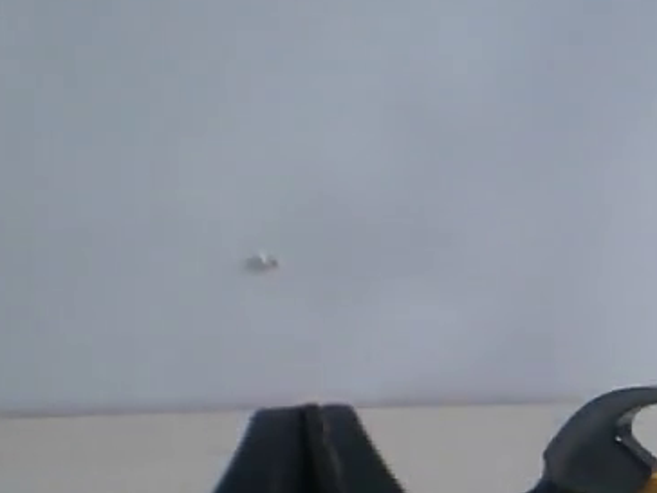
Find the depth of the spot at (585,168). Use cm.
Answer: Approximately 60.5 centimeters.
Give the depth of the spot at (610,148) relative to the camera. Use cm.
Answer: Approximately 59.9 centimeters.
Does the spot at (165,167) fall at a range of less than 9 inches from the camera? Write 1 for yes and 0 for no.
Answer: 0
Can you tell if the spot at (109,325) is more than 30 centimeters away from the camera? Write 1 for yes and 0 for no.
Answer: 1
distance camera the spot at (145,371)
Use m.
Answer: Approximately 0.625 meters.
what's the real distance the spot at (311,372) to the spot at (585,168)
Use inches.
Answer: Approximately 9.5 inches.
